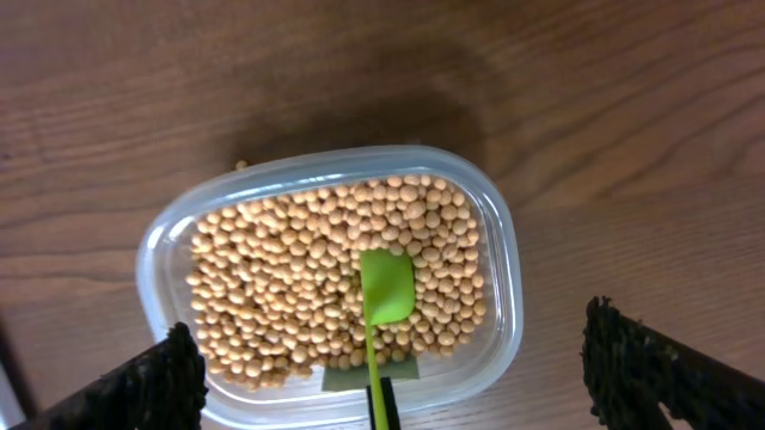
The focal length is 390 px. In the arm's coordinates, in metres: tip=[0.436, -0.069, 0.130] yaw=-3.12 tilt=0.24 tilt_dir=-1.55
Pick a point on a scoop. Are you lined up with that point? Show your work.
Scoop: pixel (386, 268)
Where the gripper would land: (379, 253)
Gap right in the image ~ 0.003 m
Gap up in the image ~ -0.006 m
Image right, in the arm's axes = (cos(yaw), sin(yaw)) = (cos(-3.12), sin(-3.12)) = (-1.000, -0.022)
Image up, in the arm's axes = (-sin(yaw), cos(yaw)) = (0.022, -1.000)
Move = gap right * image right + gap up * image up = 0.003 * (-1.000, -0.022) + (-0.006) * (0.022, -1.000) = (-0.003, 0.006) m
Target = tip + move = (0.436, -0.069) + (-0.003, 0.006) = (0.433, -0.063) m
Length of the move = sqrt((-0.003)**2 + 0.006**2) = 0.007 m
Lined up (within 0.02 m)? 0.007 < 0.02, so yes
